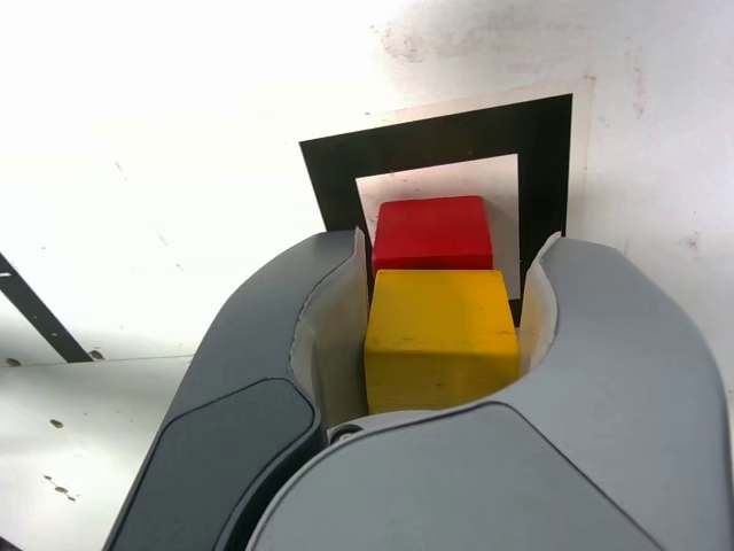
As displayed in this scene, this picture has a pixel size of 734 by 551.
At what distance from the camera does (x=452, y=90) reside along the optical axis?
0.152 m

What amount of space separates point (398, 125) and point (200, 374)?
0.387ft

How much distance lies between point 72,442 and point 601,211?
1.266ft

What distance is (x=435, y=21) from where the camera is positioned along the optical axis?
14.0 cm

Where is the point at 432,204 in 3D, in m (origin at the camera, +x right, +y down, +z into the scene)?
(0.027, -0.028, 0.174)

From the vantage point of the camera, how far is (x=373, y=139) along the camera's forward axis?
6.53 inches

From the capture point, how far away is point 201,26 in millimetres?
149

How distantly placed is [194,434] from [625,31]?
0.160 meters

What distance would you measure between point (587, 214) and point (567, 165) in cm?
2.3

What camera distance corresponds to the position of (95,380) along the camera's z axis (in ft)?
0.929

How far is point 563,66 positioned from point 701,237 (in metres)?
0.091

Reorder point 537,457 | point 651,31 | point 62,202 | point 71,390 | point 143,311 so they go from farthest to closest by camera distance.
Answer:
1. point 71,390
2. point 143,311
3. point 62,202
4. point 651,31
5. point 537,457

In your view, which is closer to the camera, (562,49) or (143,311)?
(562,49)

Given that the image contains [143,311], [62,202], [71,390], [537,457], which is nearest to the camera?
[537,457]

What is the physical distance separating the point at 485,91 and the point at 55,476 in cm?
44.8

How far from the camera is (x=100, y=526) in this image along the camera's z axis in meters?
0.440

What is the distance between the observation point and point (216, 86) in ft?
0.527

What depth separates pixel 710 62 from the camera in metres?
0.138

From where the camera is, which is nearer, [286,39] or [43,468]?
[286,39]

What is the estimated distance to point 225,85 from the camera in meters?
0.160

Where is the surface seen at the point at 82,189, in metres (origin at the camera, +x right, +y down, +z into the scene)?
(-0.123, -0.038, 0.195)

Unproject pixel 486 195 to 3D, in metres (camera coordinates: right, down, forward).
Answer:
(0.048, -0.031, 0.174)

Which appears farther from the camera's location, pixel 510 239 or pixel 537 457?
pixel 510 239
